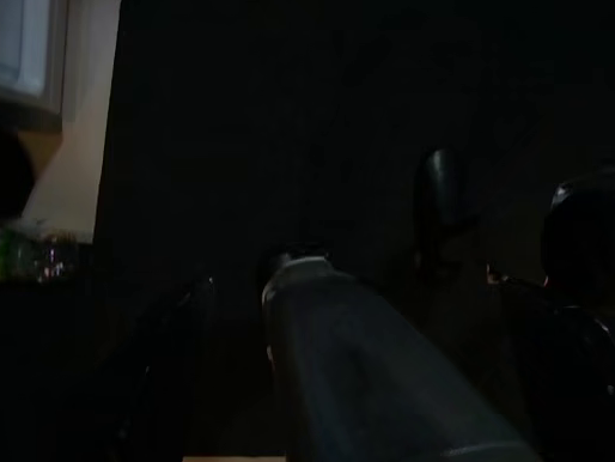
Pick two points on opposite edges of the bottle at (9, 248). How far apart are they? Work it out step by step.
Real size ≈ 6.0 cm
Edges: (9, 280), (10, 227)
Apparent size = √((10 - 9)² + (280 - 227)²) = 53 px
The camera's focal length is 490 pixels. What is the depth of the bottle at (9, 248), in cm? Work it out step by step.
Distance = focal length × real size / apparent size = 490 × 6.0 / 53 = 55.5 cm
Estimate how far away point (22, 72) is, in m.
0.475
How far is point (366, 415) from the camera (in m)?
0.137
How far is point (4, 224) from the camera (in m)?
0.553
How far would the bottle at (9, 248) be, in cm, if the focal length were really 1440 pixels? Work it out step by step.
Distance = focal length × real size / apparent size = 1440 × 6.0 / 53 = 163.0 cm
